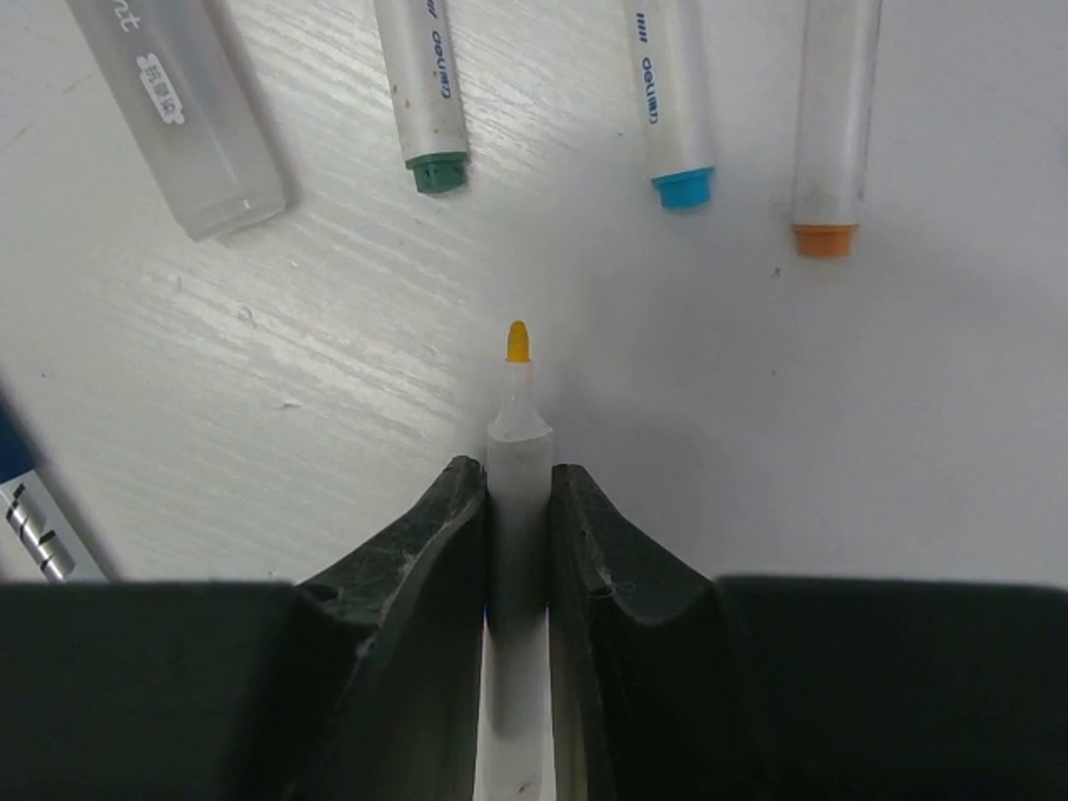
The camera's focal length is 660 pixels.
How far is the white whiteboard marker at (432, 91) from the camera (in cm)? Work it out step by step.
Physical span ≈ 1.3 cm
Edge pixels: (393, 99), (457, 87)
Span in pixels = √((457 - 393)² + (99 - 87)²) = 65 px
Distance = focal length · physical span / span in pixels = 660 · 1.3 / 65 = 13.2 cm
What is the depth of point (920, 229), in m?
0.138
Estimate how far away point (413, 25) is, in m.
0.125
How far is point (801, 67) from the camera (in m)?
0.130
